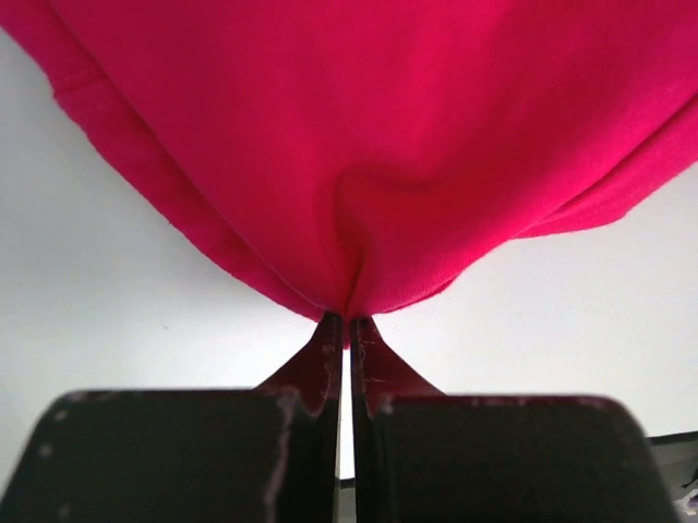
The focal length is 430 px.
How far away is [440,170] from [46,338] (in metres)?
0.147

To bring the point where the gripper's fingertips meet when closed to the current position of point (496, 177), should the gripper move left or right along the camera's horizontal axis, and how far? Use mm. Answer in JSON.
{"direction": "right", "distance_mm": 50}

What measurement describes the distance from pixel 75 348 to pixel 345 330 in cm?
10.3

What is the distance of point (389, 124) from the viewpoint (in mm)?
128

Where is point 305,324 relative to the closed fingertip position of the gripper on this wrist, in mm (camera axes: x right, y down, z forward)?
(-17, 6, 24)

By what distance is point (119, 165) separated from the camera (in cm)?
11.2

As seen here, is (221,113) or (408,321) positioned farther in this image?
(408,321)

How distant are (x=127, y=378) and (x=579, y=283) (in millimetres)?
203

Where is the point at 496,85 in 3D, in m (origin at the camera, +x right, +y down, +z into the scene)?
(0.044, -0.055, 0.129)

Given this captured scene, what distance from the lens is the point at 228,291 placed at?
154 mm

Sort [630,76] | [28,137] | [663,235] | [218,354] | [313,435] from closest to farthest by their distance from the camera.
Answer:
[313,435]
[28,137]
[630,76]
[218,354]
[663,235]

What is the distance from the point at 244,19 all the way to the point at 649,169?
149 millimetres

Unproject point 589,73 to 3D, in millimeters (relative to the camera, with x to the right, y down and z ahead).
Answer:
(72, -59, 129)

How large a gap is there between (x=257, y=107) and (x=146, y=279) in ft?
0.232

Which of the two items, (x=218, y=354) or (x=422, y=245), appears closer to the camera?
(x=422, y=245)

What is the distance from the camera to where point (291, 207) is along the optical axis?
12.9 cm

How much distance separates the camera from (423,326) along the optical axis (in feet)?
0.629

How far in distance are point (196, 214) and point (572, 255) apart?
15.7cm

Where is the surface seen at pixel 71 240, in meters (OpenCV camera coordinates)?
(-0.085, -0.008, 0.128)

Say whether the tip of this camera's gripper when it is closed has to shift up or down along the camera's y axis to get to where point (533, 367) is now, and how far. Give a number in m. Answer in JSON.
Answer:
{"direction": "down", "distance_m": 0.040}

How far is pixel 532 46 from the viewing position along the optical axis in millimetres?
124

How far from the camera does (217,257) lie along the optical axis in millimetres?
134

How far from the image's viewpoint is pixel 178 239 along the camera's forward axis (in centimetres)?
13.7

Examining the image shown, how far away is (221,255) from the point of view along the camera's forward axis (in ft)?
0.442

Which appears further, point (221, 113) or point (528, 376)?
point (528, 376)

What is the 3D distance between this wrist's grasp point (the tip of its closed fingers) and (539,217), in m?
0.077

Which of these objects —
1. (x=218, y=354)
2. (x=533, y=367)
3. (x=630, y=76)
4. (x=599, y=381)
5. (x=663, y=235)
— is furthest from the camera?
(x=599, y=381)
